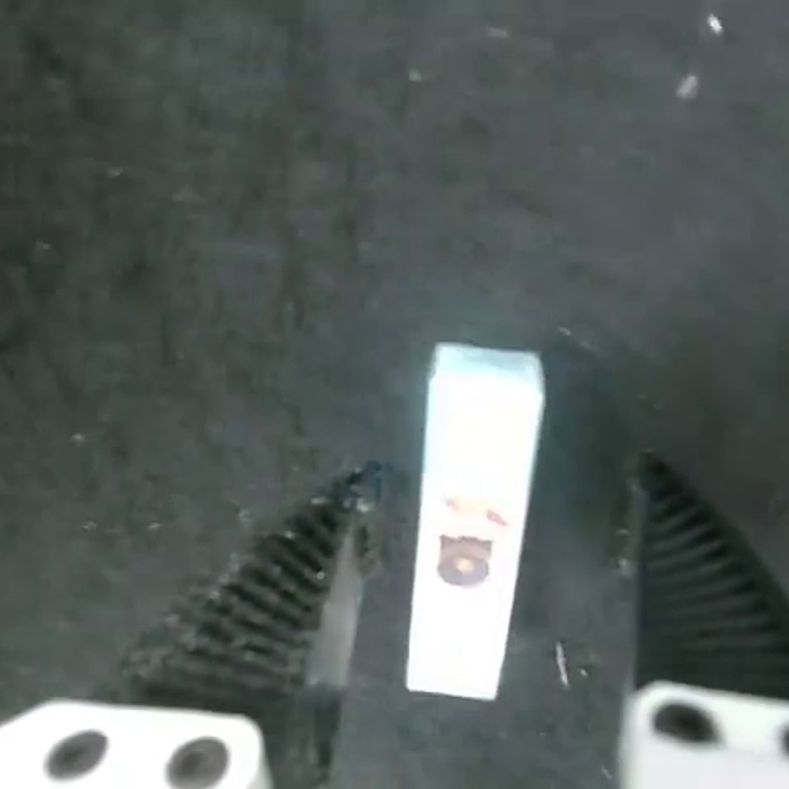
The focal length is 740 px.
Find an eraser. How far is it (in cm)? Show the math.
Position in the image: (477, 523)
Edge pixels: (420, 517), (523, 528)
Size in pixels = √((523 - 420)² + (528 - 517)²) = 104 px
Physical size ≈ 1.7 cm
Depth = focal length · physical size / size in pixels = 740 · 1.7 / 104 = 12.1 cm
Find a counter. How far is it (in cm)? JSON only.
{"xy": [135, 198], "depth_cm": 11.2}
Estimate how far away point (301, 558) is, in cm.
10.5
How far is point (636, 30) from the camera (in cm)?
10.3
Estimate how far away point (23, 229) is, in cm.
11.4
